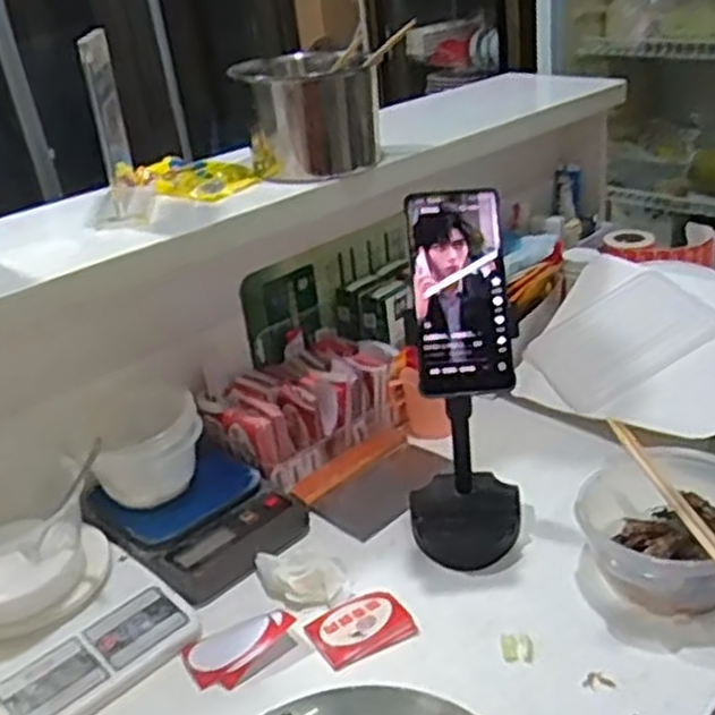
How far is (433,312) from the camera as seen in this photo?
65.0cm

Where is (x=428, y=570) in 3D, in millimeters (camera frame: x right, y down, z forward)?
(63, 188, 740)

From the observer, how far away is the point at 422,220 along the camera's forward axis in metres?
0.661

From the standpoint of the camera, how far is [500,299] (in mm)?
649

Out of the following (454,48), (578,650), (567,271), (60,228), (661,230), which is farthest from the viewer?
(454,48)

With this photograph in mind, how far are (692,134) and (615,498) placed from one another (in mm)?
1515

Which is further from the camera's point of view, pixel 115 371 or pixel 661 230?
pixel 661 230

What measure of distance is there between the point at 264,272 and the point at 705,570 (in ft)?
1.788

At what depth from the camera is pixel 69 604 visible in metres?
0.720

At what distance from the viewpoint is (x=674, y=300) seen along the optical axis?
0.957 m

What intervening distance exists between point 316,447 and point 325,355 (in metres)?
0.125

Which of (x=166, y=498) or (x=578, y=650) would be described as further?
(x=166, y=498)

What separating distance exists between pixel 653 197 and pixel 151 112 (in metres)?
1.376

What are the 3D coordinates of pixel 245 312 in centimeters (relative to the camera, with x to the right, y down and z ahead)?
(-12.2, -4.9, 93.3)

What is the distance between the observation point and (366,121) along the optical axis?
0.876 m

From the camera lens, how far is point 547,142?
1247 millimetres

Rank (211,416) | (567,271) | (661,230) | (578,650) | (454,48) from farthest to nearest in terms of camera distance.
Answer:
1. (454,48)
2. (661,230)
3. (567,271)
4. (211,416)
5. (578,650)

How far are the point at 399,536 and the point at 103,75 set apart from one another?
0.495 m

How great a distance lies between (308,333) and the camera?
3.318 feet

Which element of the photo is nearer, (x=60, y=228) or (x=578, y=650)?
(x=578, y=650)

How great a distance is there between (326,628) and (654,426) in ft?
1.325

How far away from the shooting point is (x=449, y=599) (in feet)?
2.307

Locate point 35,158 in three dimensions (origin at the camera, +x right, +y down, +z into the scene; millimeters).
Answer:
(-828, -515, 2242)
